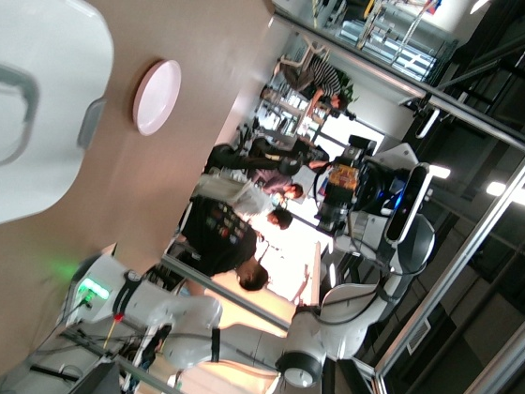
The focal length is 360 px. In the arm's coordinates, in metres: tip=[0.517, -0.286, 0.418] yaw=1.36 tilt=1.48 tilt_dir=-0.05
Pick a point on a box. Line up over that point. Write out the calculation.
Box: pixel (7, 113)
Where the gripper would land: left of the picture
Offset right in the picture ≈ 0.062 m
Offset up in the picture ≈ -0.142 m
Picture right, in the arm's axes = (cos(yaw), sin(yaw)) = (cos(1.36), sin(1.36)) = (0.209, 0.978)
Picture up, in the arm's axes = (-sin(yaw), cos(yaw)) = (-0.978, 0.209)
Move = offset right × picture right + offset up × picture up = 0.062 × (0.209, 0.978) + (-0.142) × (-0.978, 0.209) = (0.152, 0.031) m
Target = tip + move = (0.517, -0.286) + (0.152, 0.031) = (0.669, -0.255) m
Length of the move = √(0.152² + 0.031²) = 0.155 m
Lined up to begin with (within 0.02 m)? 0.155 ≥ 0.02, so no
